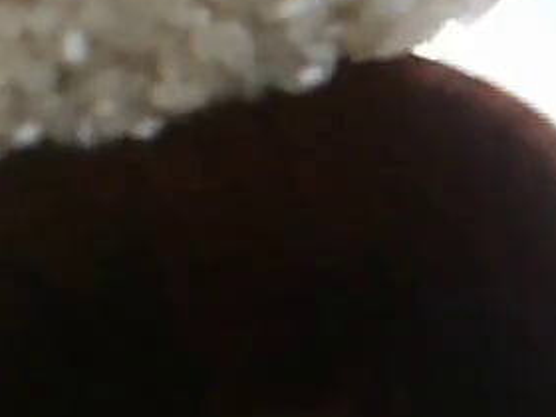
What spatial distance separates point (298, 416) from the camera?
12.5cm

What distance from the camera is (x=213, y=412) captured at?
0.410 ft

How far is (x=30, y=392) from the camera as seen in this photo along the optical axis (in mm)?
112

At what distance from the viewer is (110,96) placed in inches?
3.36

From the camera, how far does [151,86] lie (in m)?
0.086

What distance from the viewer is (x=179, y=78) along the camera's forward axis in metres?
0.086

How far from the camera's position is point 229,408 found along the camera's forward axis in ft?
0.409

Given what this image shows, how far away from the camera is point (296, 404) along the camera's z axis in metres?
0.124

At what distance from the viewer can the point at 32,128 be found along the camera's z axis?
0.086m
